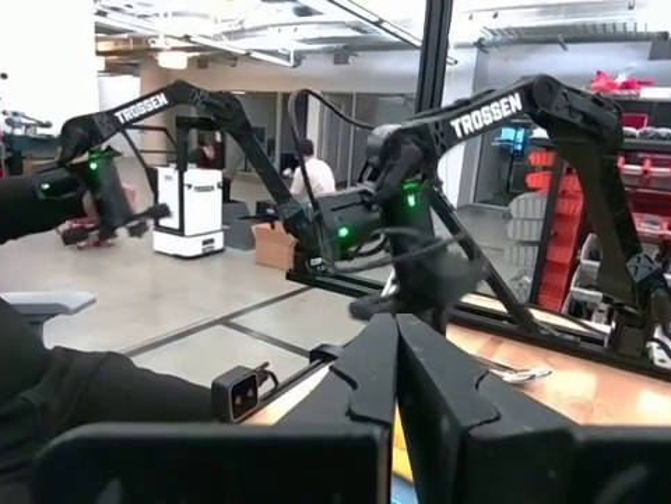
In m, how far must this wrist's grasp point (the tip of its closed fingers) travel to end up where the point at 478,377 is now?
0.041

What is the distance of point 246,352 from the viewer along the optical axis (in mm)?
2126

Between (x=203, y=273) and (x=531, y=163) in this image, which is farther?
(x=203, y=273)

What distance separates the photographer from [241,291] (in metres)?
2.879

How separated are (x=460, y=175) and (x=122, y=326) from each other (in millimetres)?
3011

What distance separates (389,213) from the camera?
507 mm

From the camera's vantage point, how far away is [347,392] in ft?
0.215

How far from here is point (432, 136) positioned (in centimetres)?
49.2

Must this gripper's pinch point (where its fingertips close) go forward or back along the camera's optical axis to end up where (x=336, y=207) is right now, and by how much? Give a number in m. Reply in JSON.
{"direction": "forward", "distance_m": 0.381}

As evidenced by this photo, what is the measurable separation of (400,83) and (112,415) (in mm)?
4452

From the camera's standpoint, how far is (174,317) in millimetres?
2459

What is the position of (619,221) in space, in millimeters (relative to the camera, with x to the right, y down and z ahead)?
(372, -39, 576)

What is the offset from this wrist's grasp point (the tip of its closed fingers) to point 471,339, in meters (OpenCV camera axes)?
(0.196, 0.115, 0.579)

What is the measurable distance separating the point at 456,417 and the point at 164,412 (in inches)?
21.05

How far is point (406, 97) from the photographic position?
14.482ft

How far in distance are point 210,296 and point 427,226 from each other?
2.457 meters

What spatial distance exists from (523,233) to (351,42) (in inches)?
121.12

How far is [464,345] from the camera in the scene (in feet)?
2.183

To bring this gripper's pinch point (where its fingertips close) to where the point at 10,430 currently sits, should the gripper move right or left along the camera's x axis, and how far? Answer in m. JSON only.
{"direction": "left", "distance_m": 0.342}

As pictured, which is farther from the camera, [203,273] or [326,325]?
[203,273]

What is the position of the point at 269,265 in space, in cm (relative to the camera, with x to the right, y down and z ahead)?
(-49.8, 9.9, 342.3)

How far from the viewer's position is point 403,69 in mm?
4436

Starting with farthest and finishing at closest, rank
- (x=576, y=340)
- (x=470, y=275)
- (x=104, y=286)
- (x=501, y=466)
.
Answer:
(x=104, y=286)
(x=576, y=340)
(x=470, y=275)
(x=501, y=466)

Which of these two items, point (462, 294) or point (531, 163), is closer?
point (462, 294)

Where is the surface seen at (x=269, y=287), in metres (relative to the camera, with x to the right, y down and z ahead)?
(-0.436, 0.235, 3.002)

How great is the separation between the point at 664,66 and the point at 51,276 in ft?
16.119

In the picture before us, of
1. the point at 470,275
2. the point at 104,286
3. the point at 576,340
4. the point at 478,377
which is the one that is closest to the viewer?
the point at 478,377
